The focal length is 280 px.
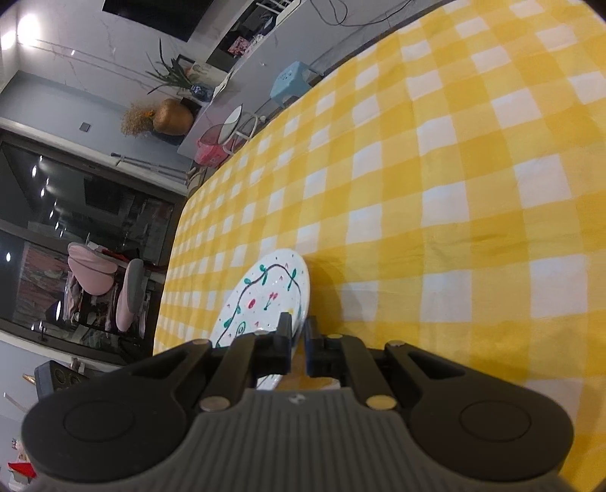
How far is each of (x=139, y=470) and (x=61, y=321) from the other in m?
2.943

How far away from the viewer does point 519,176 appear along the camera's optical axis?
110 mm

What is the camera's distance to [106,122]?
2.032 m

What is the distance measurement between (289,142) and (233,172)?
155 mm

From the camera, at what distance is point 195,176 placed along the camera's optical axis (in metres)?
2.349

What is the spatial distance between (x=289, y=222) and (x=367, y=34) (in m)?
1.333

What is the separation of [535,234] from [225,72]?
2.103 meters

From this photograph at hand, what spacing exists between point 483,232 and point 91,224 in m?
3.456

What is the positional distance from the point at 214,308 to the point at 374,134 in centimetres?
26.9

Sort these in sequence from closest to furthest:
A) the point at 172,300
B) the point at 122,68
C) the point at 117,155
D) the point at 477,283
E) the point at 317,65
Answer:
the point at 477,283 → the point at 172,300 → the point at 317,65 → the point at 122,68 → the point at 117,155

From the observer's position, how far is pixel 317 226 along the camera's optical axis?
0.229 m

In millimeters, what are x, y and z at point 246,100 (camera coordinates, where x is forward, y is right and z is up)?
(1687, -356, 1030)

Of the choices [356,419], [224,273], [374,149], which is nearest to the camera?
[356,419]

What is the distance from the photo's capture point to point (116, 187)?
233.9 centimetres

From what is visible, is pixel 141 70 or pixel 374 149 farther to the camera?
pixel 141 70

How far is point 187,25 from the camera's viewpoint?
123.2 cm

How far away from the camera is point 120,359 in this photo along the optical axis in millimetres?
1907

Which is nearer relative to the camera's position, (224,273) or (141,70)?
(224,273)

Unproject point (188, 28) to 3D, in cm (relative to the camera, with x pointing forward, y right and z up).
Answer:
(125.7, -69.8, 142.0)

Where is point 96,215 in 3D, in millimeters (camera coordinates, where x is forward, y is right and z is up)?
(2549, -2264, 435)

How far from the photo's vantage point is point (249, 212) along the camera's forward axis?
34.4 centimetres

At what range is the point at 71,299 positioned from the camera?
1669 mm

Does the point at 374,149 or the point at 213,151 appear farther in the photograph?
the point at 213,151
